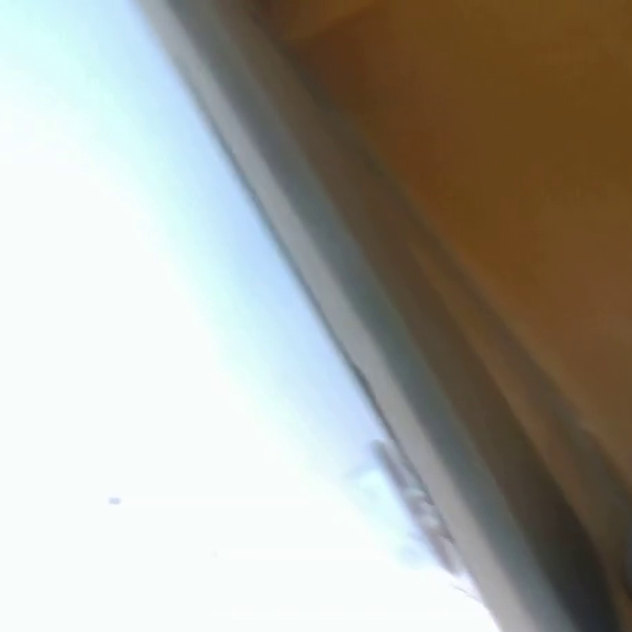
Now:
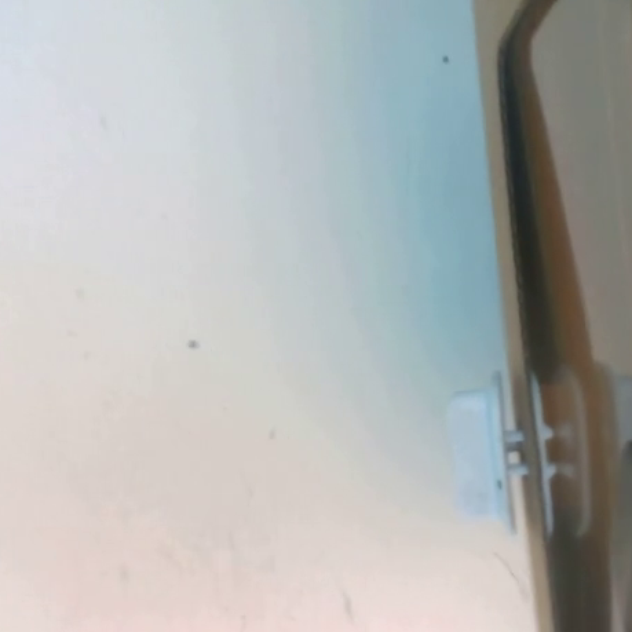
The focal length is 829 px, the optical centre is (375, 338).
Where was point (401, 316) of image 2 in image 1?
[283, 399]
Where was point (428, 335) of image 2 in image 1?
[314, 406]
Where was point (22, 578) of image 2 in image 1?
out of view
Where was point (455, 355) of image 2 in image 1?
[344, 415]
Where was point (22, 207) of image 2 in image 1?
out of view
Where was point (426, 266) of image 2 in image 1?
[290, 347]
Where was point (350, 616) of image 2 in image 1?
out of view
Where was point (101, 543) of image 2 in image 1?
out of view
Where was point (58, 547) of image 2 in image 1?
out of view
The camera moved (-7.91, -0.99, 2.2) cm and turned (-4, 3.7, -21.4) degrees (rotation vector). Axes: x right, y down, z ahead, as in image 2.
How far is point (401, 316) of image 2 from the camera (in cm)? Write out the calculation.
In image 1: (283, 399)
Lens distortion: small
With the camera's turn undone = (283, 399) rotated by (4, -3.7, 21.4) degrees = (224, 295)
Parallax in x = 224 - 401 = -177 px
Pixels from centre = 224 - 375 = -151 px
Depth = (focal length × move right - pixels from centre × move ahead) / parallax = (829 × (-7.91) - (-151) × 2.2) / (-177) = (-6557.39 - (-332.2)) / (-177) = -6225.19 / (-177) = 35.2 cm
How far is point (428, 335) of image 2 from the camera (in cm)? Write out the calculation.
In image 1: (314, 406)
Lens distortion: small
With the camera's turn undone = (314, 406) rotated by (4, -3.7, 21.4) degrees = (251, 313)
Parallax in x = 251 - 428 = -177 px
Pixels from centre = 251 - 375 = -124 px
Depth = (focal length × move right - pixels from centre × move ahead) / parallax = (829 × (-7.91) - (-124) × 2.2) / (-177) = (-6557.39 - (-272.8)) / (-177) = -6284.59 / (-177) = 35.5 cm
